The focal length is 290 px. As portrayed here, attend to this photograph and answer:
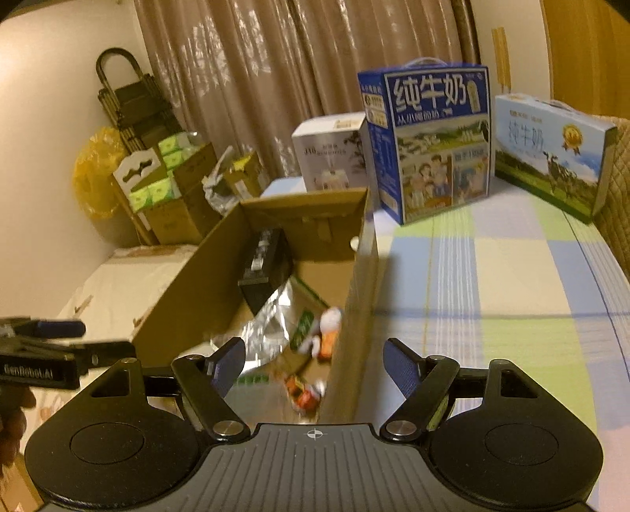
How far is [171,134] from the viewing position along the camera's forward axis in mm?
1685

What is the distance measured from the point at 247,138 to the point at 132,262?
99.0 cm

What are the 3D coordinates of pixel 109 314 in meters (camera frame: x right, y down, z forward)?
(-0.878, 0.177, 1.023)

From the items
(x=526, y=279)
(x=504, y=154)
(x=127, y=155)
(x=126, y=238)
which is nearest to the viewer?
(x=526, y=279)

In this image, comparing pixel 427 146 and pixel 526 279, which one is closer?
pixel 526 279

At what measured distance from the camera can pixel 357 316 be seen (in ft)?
0.930

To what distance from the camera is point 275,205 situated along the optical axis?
0.445 meters

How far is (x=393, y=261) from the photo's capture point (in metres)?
0.462

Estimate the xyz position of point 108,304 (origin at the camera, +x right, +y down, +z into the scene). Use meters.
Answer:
(-0.927, 0.142, 1.076)

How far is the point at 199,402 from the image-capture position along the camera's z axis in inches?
2.58

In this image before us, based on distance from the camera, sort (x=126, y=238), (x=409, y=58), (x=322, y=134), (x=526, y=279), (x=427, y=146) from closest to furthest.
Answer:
(x=526, y=279)
(x=427, y=146)
(x=322, y=134)
(x=409, y=58)
(x=126, y=238)

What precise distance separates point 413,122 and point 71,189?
1672 mm

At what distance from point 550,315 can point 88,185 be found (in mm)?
1776

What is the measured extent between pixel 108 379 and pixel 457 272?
44.3 cm

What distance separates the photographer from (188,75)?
1.425 m

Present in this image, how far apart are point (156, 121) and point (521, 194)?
201.7 cm

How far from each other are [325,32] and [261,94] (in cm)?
50.9

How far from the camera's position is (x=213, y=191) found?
3.840ft

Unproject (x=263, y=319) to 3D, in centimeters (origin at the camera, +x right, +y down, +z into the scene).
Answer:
(-6.4, 5.7, 35.2)

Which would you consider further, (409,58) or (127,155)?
(127,155)

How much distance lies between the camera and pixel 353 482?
42 mm

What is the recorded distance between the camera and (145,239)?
134.9cm

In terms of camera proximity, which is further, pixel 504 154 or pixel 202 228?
pixel 202 228
